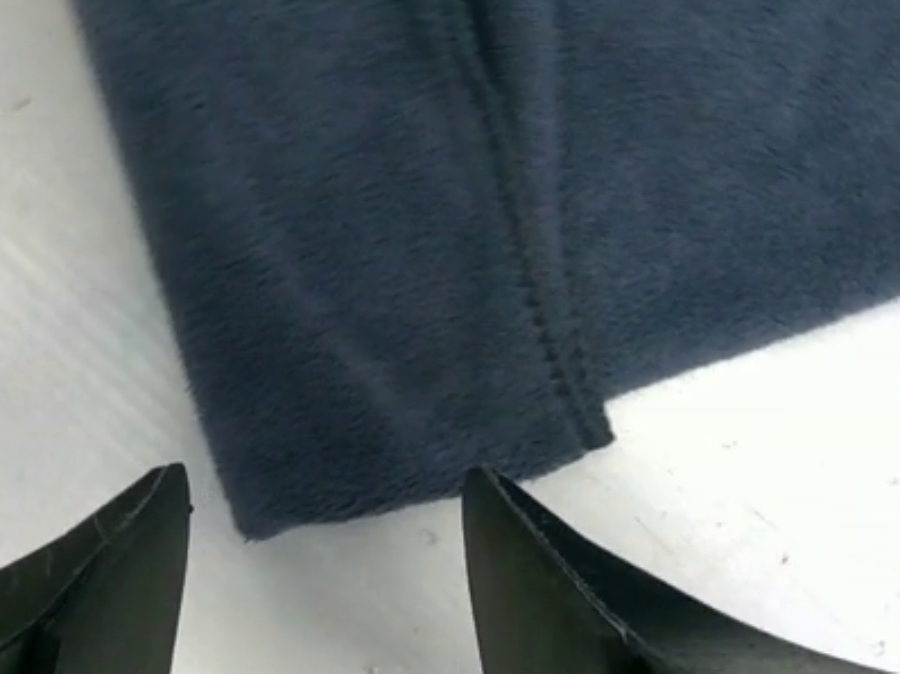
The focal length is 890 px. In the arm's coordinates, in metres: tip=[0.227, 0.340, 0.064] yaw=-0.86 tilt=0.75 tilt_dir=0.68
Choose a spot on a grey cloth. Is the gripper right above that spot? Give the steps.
Grey cloth: pixel (512, 125)
Where the gripper would land: (320, 437)
Error right in the picture ≈ 0.040 m
Error up in the picture ≈ 0.065 m
Picture right, in the arm's axes = (cos(yaw), sin(yaw)) = (cos(-0.86), sin(-0.86)) = (0.652, -0.758)
Picture up, in the arm's axes = (-sin(yaw), cos(yaw)) = (0.758, 0.652)
Move = error right × picture right + error up × picture up = 0.040 × (0.652, -0.758) + 0.065 × (0.758, 0.652) = (0.075, 0.012) m
Target = tip + move = (0.227, 0.340) + (0.075, 0.012) = (0.302, 0.352) m
Distance to move = √(0.075² + 0.012²) = 0.076 m
Lined up (within 0.02 m)? 0.076 ≥ 0.02, so no
